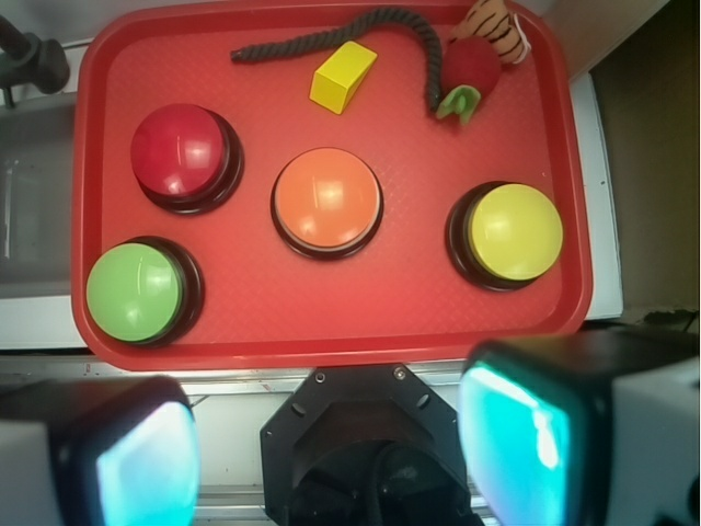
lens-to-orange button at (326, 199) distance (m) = 0.257
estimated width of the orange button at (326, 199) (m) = 0.079
